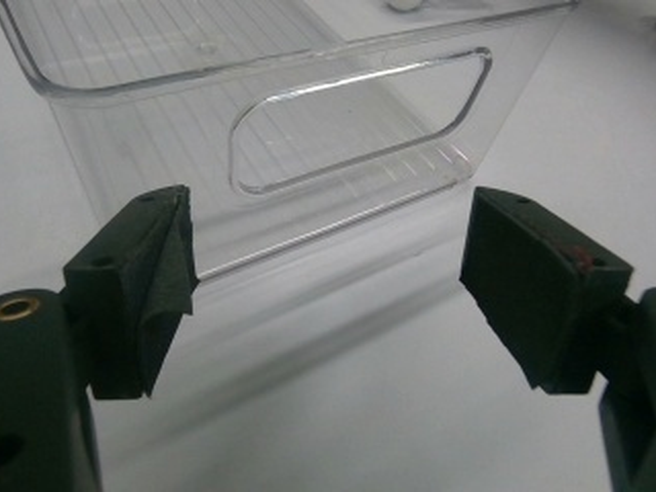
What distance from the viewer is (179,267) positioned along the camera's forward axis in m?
0.093

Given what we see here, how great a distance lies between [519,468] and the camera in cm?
13.3

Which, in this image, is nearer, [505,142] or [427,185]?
[427,185]

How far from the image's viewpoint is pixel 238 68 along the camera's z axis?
0.295ft

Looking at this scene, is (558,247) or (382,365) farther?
(382,365)

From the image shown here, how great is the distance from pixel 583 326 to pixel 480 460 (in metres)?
0.074

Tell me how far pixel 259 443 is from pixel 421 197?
0.388 ft

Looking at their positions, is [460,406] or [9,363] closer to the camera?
[9,363]

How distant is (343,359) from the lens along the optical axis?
0.144 meters

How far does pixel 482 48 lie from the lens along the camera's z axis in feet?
0.429

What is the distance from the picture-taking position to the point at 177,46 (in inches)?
9.02

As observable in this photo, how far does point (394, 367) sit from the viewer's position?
0.145m

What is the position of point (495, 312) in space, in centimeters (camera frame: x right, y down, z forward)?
(3.6, 1.5, 9.9)

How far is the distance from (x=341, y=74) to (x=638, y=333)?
81 mm

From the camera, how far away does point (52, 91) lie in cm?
8.0

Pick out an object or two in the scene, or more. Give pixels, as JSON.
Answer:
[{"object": "clear plastic bin", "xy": [335, 132]}]

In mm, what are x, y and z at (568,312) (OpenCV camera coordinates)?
(41, 11, 78)

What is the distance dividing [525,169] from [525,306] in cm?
14.9
